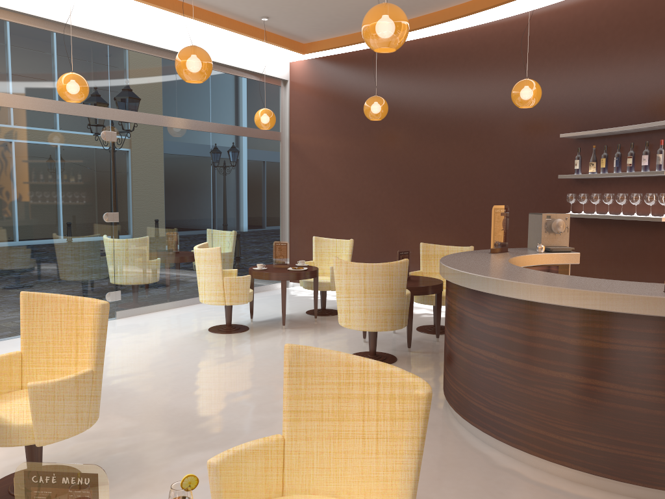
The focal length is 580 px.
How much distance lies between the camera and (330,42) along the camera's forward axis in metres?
8.88

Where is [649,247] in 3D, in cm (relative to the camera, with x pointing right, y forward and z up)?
(311, 565, 2)

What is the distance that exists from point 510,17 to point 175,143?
4.64 metres

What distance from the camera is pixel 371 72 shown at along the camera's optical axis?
28.4ft

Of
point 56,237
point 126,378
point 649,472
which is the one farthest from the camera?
point 56,237

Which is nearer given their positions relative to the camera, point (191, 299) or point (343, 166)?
point (191, 299)

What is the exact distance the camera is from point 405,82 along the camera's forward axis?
830cm

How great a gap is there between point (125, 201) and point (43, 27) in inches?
84.9

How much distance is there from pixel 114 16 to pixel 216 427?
5.37 m

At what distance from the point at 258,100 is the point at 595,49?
16.5 ft

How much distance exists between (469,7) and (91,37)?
4593 mm

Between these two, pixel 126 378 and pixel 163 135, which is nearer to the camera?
pixel 126 378

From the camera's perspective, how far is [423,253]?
7.11 metres

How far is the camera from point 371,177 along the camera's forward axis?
8.80 meters

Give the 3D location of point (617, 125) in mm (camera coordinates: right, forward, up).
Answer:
(2951, 5968, 1289)

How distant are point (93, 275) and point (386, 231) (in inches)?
162

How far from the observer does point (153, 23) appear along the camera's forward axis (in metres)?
7.43

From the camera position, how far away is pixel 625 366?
300 centimetres

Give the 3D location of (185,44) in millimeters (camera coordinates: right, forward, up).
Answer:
(-2005, 7850, 2793)

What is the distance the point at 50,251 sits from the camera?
21.6ft

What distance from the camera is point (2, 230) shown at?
616 cm

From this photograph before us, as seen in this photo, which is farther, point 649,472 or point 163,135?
point 163,135

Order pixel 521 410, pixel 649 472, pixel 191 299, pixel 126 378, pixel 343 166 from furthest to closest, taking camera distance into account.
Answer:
pixel 343 166 > pixel 191 299 > pixel 126 378 > pixel 521 410 > pixel 649 472
